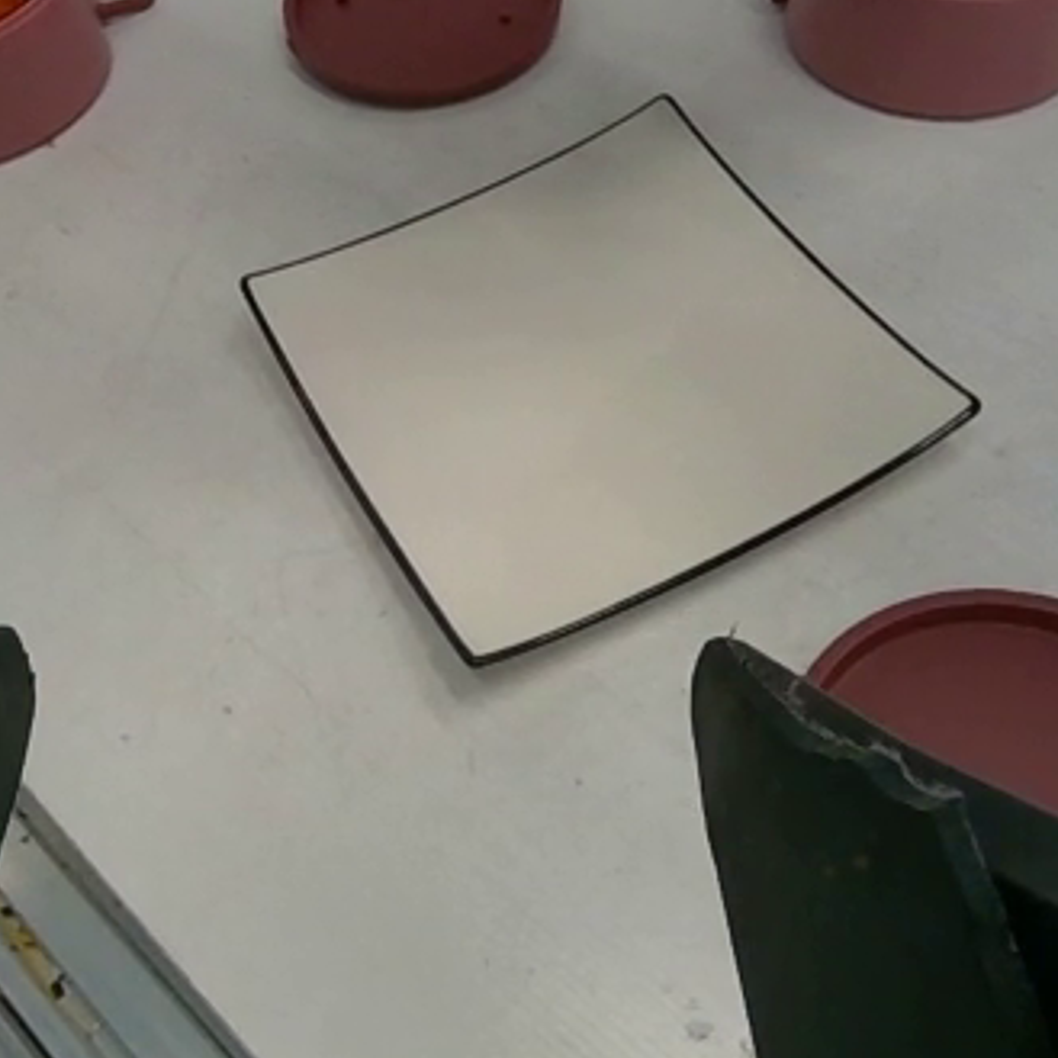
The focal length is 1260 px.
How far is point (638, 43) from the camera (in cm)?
63.3
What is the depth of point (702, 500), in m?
0.47
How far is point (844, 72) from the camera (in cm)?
58.5
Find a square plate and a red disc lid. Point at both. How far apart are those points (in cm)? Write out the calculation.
Square plate: pixel (583, 381), depth: about 50.6 cm
Red disc lid: pixel (1033, 693), depth: about 41.5 cm
Gap in the image plane: about 17.8 cm
Depth gap = 50.6 - 41.5 = 9.1 cm
Straight-line distance = sqrt(gap in the image plane^2 + depth gap^2) = sqrt(17.8^2 + 9.1^2) = 20.0 cm
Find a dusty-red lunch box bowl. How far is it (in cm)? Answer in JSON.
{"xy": [905, 43], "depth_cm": 55.4}
